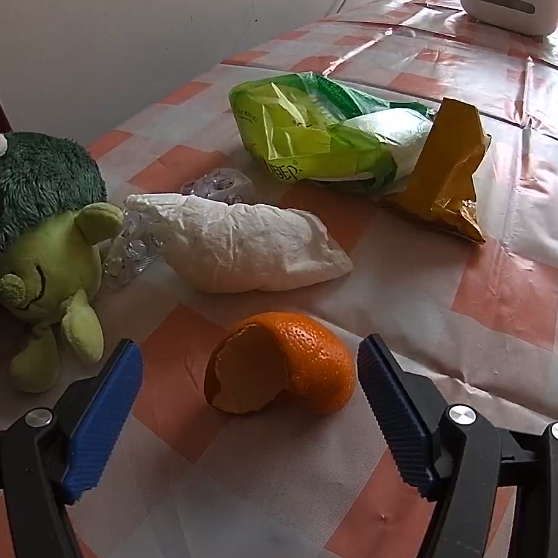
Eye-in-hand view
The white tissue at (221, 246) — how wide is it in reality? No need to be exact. 4 centimetres
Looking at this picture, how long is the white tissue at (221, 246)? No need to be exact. 9 centimetres
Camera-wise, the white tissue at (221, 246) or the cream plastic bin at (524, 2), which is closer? the white tissue
